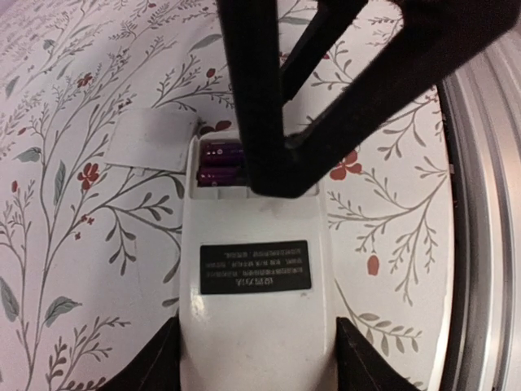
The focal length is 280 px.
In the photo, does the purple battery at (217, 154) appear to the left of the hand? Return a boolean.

True

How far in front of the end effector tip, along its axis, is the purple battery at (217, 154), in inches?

1.6 in more.

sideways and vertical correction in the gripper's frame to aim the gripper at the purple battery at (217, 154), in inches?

Shift 0.6 in left and 2.1 in up.

